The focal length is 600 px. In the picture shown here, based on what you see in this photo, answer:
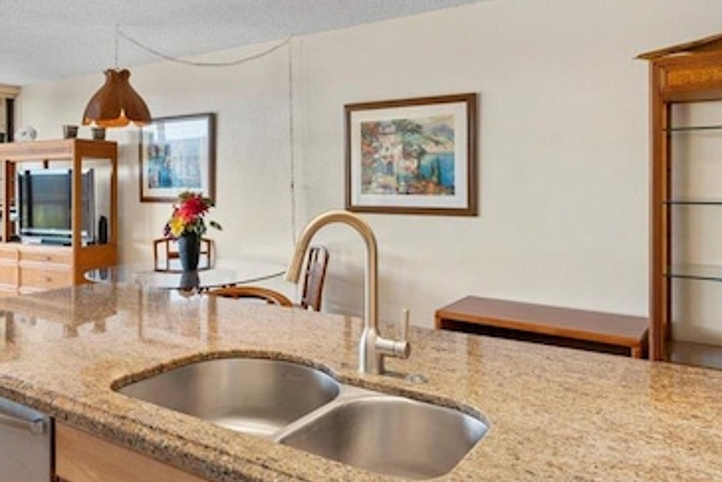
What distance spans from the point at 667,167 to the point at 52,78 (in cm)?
486

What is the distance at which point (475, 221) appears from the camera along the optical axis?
3.51m

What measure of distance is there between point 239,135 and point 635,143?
2.51 meters

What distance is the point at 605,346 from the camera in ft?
9.39

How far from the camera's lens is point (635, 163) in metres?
3.08

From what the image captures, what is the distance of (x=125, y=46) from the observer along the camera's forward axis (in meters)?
4.01

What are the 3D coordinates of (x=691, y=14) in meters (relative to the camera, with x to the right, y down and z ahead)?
(1.48, -1.05, 2.93)

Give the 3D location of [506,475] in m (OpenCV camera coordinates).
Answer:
(0.21, 0.35, 1.02)

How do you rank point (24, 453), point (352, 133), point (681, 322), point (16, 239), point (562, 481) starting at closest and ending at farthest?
1. point (562, 481)
2. point (24, 453)
3. point (681, 322)
4. point (352, 133)
5. point (16, 239)

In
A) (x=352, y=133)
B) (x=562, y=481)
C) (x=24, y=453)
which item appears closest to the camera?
(x=562, y=481)

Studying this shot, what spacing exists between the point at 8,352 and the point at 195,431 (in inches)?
29.0

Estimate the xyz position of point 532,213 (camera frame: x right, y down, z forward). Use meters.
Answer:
(0.87, -0.16, 3.35)

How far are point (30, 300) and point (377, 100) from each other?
7.75 ft

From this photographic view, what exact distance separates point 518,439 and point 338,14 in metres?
2.90

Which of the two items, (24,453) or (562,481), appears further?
(24,453)

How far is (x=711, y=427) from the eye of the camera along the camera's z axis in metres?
1.26

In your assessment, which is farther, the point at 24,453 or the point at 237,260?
the point at 237,260

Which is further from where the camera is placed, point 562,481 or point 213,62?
point 213,62

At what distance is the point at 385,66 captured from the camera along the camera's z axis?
368cm

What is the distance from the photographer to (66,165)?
5.10 meters

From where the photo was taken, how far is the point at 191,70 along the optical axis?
443 centimetres

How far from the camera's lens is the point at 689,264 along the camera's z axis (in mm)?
2988

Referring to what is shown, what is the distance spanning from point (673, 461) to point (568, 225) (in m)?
2.27
